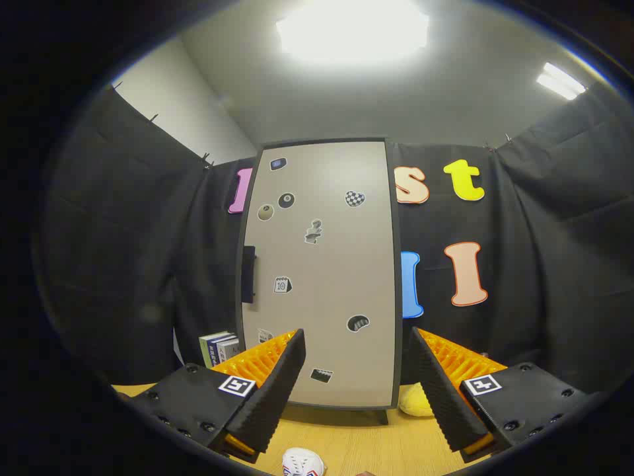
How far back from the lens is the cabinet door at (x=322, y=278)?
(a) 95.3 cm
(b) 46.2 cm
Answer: b
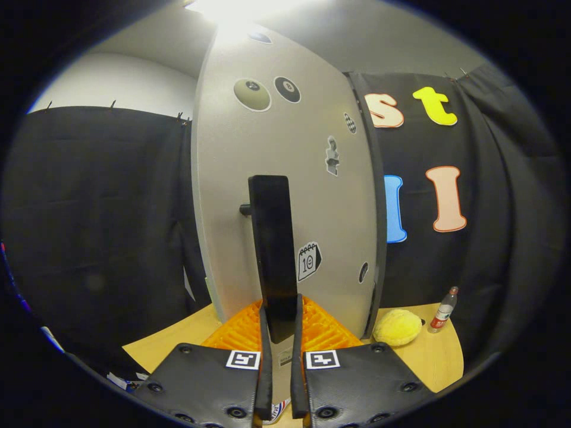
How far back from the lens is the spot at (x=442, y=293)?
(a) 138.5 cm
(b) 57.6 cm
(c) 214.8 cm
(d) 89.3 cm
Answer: b
